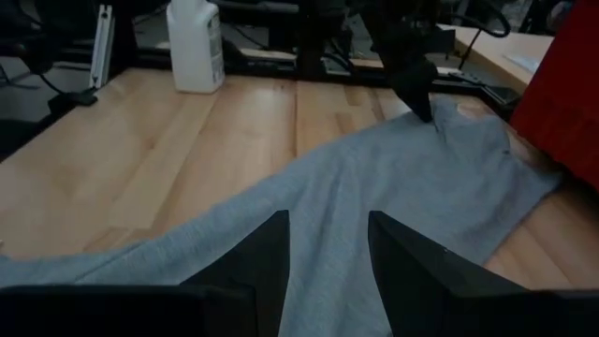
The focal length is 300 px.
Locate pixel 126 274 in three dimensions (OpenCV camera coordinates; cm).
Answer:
(-13.4, 8.0, 23.2)

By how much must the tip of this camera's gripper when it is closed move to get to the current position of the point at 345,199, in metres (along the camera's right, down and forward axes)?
(0.038, 0.014, 0.222)

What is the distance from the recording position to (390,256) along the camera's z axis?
0.08 m

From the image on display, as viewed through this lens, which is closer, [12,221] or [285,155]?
[12,221]

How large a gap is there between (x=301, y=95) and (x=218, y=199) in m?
0.30

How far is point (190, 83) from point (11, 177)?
0.904ft

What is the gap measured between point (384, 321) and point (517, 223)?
0.21 m

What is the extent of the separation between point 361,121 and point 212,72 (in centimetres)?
26.2

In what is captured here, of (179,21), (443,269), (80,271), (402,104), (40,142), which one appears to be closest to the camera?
(443,269)

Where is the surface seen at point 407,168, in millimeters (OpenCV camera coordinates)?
(135, -2, 385)

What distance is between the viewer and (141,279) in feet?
0.76

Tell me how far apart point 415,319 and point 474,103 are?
646mm

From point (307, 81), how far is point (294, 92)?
0.211ft

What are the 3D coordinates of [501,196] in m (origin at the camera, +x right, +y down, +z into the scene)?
(0.236, 0.031, 0.356)

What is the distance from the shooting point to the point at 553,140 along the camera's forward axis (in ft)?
1.25

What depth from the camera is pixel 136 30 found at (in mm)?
584

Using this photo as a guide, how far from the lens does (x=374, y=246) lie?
0.10 m

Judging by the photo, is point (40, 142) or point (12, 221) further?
point (40, 142)

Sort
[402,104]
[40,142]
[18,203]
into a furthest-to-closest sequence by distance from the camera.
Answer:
1. [402,104]
2. [40,142]
3. [18,203]

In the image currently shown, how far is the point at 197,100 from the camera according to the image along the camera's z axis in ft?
1.66

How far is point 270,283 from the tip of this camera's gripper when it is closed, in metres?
0.04

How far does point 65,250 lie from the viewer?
25.5 cm

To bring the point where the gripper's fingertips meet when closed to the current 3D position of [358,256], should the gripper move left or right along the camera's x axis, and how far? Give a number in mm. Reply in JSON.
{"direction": "right", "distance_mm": 42}

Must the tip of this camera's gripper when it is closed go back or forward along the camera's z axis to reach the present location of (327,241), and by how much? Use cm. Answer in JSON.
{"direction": "forward", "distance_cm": 17.7}

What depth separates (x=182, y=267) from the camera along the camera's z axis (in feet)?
0.80

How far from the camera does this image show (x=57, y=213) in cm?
28.6

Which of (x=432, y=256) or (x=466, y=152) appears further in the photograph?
(x=466, y=152)
